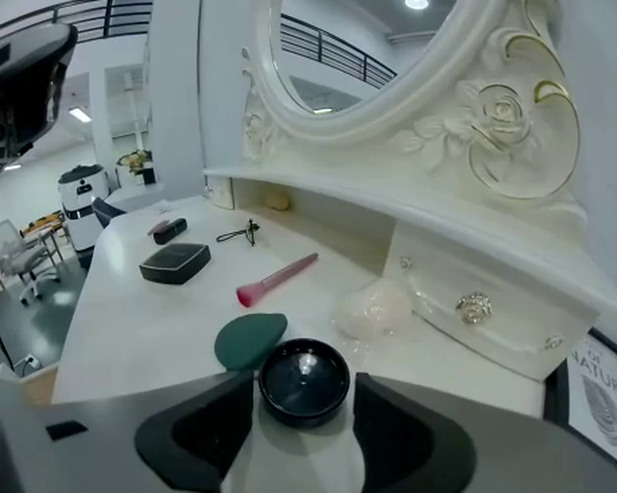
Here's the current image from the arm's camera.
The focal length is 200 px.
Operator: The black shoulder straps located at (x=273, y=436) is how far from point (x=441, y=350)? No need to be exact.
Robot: This photo doesn't show any black shoulder straps.
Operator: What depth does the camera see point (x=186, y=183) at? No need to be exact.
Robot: 102 centimeters
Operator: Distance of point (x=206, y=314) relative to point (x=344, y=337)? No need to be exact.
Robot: 12 centimeters
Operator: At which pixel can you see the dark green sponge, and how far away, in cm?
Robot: (x=248, y=338), 13 centimeters
